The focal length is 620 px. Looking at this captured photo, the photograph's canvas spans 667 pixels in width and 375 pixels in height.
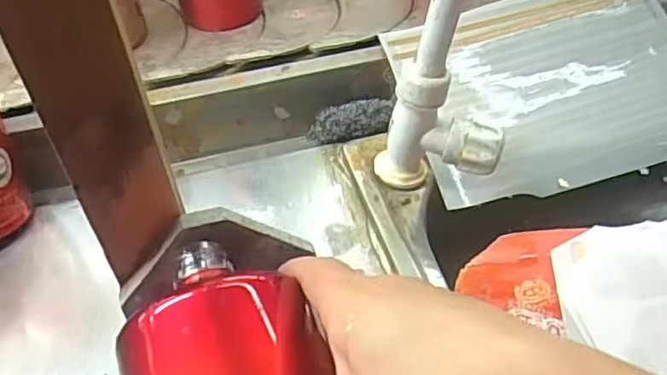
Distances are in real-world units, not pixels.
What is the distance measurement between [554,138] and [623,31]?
0.372ft

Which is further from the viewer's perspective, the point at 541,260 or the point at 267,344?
the point at 541,260

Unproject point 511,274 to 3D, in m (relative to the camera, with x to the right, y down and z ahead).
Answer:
(0.112, 0.055, 0.394)

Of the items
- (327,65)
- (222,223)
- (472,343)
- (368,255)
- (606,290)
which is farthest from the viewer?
(327,65)

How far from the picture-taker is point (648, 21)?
51.9 centimetres

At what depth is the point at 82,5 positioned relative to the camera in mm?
215

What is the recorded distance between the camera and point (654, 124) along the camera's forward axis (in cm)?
49.9

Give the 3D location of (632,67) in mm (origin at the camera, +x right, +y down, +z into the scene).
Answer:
(245, -98, 511)

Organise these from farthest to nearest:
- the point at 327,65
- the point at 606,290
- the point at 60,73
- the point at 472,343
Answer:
the point at 327,65 → the point at 606,290 → the point at 60,73 → the point at 472,343

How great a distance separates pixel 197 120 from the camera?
0.514 meters

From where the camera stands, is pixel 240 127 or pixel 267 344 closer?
pixel 267 344

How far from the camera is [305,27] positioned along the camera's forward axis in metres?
0.570

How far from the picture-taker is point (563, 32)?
52.3 centimetres

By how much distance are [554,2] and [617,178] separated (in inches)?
6.31

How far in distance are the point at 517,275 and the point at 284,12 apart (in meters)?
0.337

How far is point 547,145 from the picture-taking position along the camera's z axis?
1.629ft

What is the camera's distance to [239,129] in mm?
532

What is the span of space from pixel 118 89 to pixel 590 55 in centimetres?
41.4

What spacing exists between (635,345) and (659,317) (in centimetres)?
2.5

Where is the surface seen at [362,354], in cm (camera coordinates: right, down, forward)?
(0.9, 5.3, 20.0)

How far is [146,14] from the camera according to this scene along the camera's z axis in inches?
23.35

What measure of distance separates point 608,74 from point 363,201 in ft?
0.774

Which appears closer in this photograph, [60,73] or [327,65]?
[60,73]
